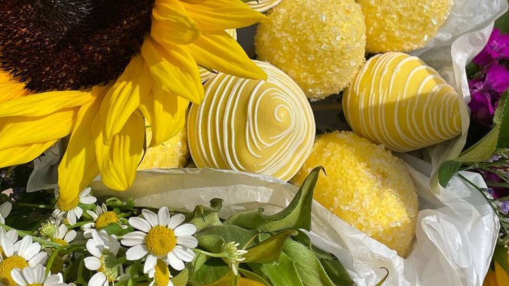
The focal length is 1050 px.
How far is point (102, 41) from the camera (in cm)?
32.3
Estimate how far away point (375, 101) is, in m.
0.358
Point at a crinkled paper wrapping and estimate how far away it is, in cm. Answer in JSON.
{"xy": [409, 280], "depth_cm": 34.7}
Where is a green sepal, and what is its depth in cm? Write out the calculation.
Pixel: (286, 215)
Edges: (226, 224), (312, 197)
Apparent size = sqrt((312 - 226)**2 + (224 - 197)**2) = 90 px
Actual size ~ 2.6 cm
Depth = focal length * actual size / apparent size = 1050 * 2.6 / 90 = 30.3 cm
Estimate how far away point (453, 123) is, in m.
0.351
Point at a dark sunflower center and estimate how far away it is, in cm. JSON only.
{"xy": [64, 1], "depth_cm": 33.0}
